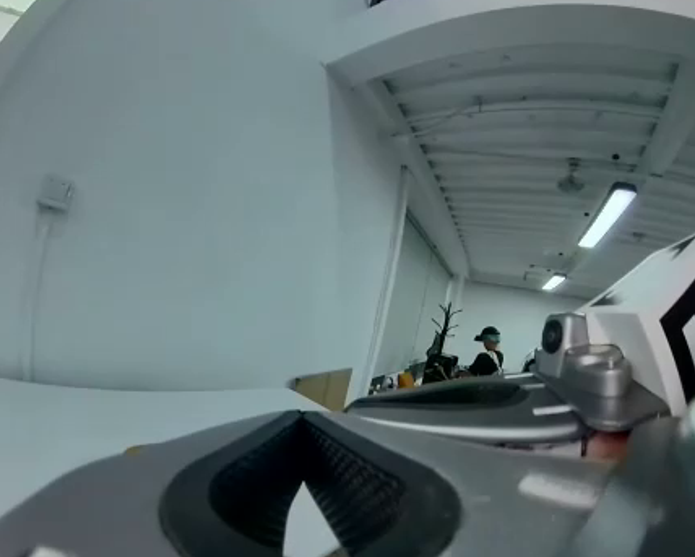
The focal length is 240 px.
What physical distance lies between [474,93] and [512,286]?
12.279ft

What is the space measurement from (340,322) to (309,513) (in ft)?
3.739

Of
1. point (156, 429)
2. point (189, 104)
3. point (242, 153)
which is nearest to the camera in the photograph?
point (156, 429)

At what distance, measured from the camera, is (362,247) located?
157.0 cm

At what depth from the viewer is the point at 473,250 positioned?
4.042m

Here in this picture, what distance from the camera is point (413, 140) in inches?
73.84

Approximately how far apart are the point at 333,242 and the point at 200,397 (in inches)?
38.04

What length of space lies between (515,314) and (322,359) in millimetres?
4218

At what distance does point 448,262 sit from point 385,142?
295.8cm

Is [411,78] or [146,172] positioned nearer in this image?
[146,172]

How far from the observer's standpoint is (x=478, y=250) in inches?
157.52

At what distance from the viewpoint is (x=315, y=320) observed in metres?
1.251

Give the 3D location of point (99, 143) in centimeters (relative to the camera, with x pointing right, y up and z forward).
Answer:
(-63.6, 38.4, 40.4)

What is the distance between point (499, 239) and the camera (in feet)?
11.126

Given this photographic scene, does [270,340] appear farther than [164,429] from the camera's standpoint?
Yes

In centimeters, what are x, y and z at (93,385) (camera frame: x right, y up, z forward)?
(-70.6, -30.4, 42.3)

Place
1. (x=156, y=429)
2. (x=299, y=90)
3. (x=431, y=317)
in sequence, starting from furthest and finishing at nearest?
1. (x=431, y=317)
2. (x=299, y=90)
3. (x=156, y=429)

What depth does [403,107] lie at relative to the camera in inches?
65.07

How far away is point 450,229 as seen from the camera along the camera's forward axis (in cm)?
311.5

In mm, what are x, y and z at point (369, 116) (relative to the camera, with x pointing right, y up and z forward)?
(180, 1091, 1512)

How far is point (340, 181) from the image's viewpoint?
1.298 meters

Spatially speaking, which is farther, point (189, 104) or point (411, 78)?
point (411, 78)

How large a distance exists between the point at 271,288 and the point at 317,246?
1.113ft
